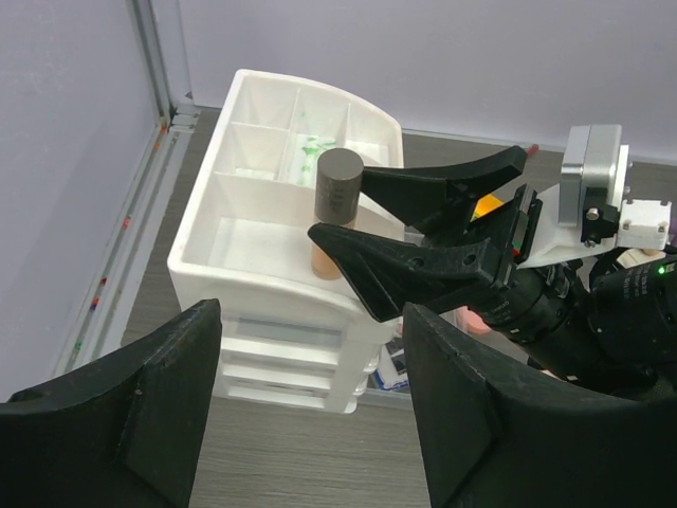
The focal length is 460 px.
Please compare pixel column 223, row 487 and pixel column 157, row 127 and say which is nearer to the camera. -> Pixel column 223, row 487 is nearer the lens.
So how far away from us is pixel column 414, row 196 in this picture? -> Close to 32.9 cm.
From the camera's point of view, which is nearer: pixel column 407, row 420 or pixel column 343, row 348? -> Pixel column 343, row 348 is closer to the camera.
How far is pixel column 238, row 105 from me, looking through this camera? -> Roughly 41.2 cm.
